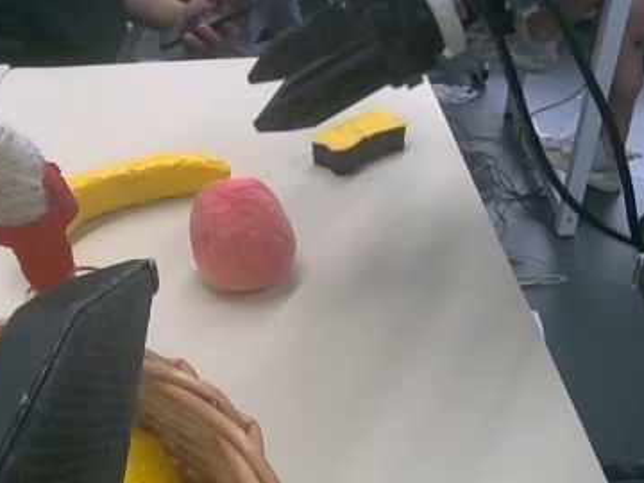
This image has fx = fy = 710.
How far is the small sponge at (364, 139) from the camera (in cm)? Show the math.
True size ≈ 7.5 cm
Endpoints: (315, 160), (405, 123)
Size in pixels = √((405 − 315)² + (160 − 123)²) = 97 px
Distance = focal length × true size ÷ size in pixels = 710 × 7.5 ÷ 97 = 54.9 cm
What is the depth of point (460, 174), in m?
0.514
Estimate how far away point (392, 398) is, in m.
0.337
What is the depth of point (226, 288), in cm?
40.0
